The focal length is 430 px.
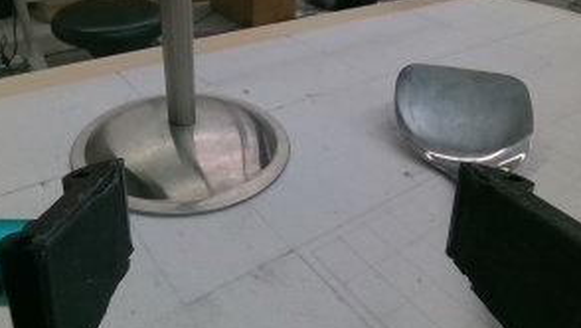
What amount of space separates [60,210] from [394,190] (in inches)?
9.09

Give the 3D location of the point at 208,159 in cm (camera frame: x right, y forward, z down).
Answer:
(-5.4, 27.5, -0.3)

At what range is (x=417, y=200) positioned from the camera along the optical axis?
0.272 m

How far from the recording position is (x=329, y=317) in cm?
19.8

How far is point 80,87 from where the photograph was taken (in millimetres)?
353

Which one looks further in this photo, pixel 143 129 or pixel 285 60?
pixel 285 60

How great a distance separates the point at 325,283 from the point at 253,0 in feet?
7.240

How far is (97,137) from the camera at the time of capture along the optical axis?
29.0 centimetres

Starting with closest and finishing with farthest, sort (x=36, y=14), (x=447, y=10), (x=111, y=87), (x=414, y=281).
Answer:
1. (x=414, y=281)
2. (x=111, y=87)
3. (x=447, y=10)
4. (x=36, y=14)

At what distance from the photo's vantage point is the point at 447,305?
210mm

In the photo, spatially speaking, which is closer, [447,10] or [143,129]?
[143,129]

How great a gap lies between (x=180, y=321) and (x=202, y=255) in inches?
1.54

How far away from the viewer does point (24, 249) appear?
2.38 inches

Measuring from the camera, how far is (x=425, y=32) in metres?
0.532

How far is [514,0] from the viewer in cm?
68.5

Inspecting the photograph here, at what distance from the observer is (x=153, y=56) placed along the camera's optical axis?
1.371ft

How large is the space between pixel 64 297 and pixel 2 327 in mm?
147

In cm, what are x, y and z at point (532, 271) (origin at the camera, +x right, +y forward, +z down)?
(4.3, 8.2, 1.9)

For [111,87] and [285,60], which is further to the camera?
[285,60]

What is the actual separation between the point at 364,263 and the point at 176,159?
0.430 ft

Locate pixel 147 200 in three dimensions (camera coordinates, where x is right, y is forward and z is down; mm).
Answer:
(-84, 243, 21)

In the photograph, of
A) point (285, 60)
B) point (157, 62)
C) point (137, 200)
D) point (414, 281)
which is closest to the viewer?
point (414, 281)

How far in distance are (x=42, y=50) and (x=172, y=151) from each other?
189.4 centimetres
